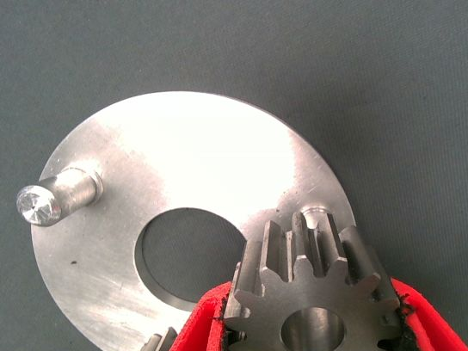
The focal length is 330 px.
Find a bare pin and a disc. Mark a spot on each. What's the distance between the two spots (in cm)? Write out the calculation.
Bare pin: at (56, 196), depth ≈ 10.1 cm
Disc: at (172, 164), depth ≈ 11.8 cm
Gap in the image plane ≈ 3.3 cm
Depth gap = 11.8 − 10.1 = 1.7 cm
Straight-line distance = √(gap in the image plane² + depth gap²) = √(3.3² + 1.7²) = 3.7 cm
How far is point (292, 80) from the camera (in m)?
0.11
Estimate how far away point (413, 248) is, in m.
0.13
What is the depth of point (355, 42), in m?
0.11
